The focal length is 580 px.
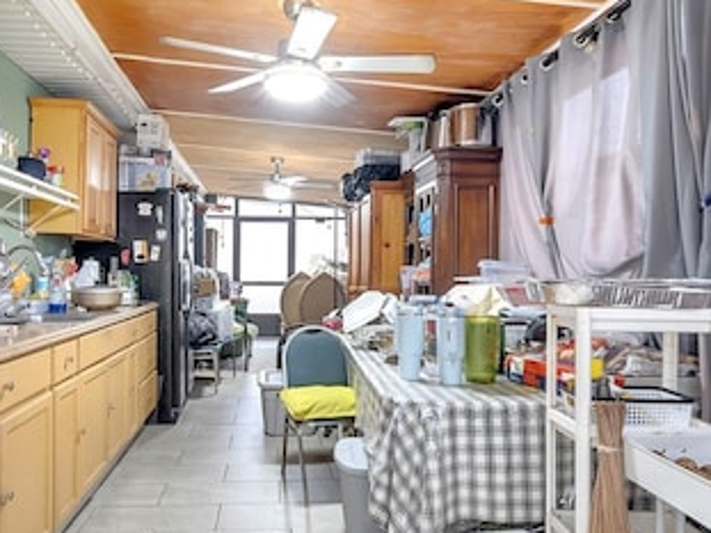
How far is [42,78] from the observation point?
3.55 meters

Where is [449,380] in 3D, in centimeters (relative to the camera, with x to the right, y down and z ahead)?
(32, 41, 211)

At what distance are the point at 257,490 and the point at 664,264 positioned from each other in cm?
225

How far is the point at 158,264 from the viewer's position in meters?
4.50

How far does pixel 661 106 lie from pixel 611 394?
120cm

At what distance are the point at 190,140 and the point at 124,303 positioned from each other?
246 cm

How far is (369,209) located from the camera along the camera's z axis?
517 cm

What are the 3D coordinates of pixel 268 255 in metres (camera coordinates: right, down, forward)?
(-1.64, -0.21, 10.42)

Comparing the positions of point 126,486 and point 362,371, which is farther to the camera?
point 126,486

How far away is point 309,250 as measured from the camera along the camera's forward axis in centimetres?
1059

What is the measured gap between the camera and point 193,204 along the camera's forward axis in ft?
18.3

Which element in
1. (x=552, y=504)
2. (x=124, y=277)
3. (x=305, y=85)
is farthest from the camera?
(x=124, y=277)

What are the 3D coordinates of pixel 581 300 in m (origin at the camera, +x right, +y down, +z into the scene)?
(0.61, 0.09, 1.66)

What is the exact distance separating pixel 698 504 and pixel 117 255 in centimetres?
422

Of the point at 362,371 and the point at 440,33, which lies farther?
the point at 440,33

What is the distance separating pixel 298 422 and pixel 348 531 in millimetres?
721

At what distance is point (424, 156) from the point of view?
14.2 feet

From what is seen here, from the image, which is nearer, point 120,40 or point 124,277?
point 120,40

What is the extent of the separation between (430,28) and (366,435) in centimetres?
208

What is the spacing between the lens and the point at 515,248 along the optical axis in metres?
3.64

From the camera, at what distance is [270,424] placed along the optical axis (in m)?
4.08

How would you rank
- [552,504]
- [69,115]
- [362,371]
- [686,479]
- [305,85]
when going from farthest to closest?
[69,115]
[305,85]
[362,371]
[552,504]
[686,479]

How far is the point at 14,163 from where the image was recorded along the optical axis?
122 inches
